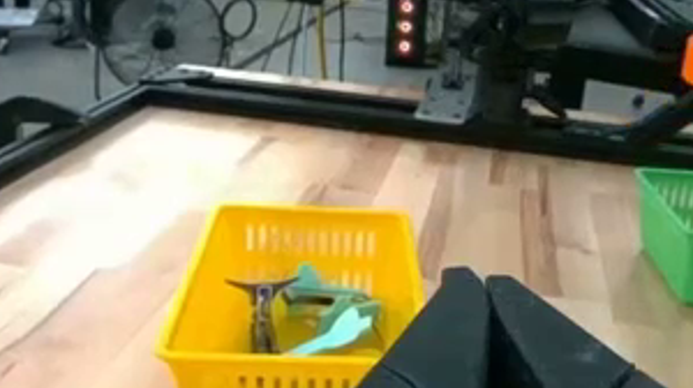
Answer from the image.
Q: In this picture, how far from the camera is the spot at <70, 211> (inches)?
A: 22.6
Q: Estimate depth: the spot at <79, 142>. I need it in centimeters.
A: 70.8
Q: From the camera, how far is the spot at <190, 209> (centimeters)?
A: 58.8
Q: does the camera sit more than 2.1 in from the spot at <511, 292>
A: Yes
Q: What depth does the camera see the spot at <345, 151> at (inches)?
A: 28.2
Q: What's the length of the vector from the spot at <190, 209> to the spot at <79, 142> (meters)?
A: 0.183
